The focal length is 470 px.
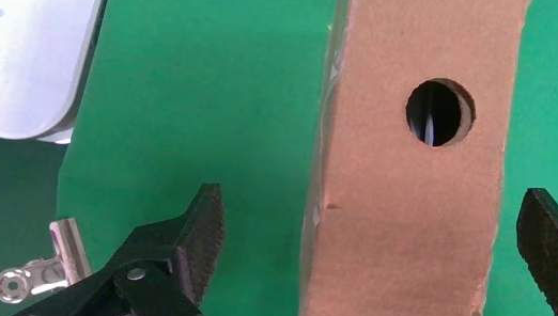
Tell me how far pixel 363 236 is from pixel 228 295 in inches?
10.08

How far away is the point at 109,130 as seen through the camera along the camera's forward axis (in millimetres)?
381

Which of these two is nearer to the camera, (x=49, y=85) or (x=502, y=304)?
(x=502, y=304)

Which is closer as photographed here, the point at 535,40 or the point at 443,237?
the point at 443,237

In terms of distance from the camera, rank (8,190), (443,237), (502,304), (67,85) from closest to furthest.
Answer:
(443,237), (502,304), (67,85), (8,190)

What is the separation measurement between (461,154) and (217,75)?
0.897 feet

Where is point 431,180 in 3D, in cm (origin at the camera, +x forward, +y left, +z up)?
(12.5, -4.2, -0.6)

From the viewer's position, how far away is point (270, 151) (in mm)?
364

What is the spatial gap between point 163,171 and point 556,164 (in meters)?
0.306

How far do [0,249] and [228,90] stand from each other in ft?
3.196

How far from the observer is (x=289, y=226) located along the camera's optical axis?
0.359 m

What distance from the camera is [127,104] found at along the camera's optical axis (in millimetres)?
380

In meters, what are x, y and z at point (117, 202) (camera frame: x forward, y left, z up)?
(0.376, 0.122, -0.034)

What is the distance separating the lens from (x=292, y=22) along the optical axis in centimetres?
36.7

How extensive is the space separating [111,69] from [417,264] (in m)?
0.322

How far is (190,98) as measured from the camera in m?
0.374

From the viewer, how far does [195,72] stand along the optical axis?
374 mm

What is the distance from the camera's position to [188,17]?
377 mm

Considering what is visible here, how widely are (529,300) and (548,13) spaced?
230 millimetres

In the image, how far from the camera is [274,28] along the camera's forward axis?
0.368 m

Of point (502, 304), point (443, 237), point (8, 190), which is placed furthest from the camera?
point (8, 190)

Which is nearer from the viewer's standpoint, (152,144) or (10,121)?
(152,144)

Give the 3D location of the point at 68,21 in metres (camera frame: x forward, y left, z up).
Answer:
(0.773, 0.318, 0.209)
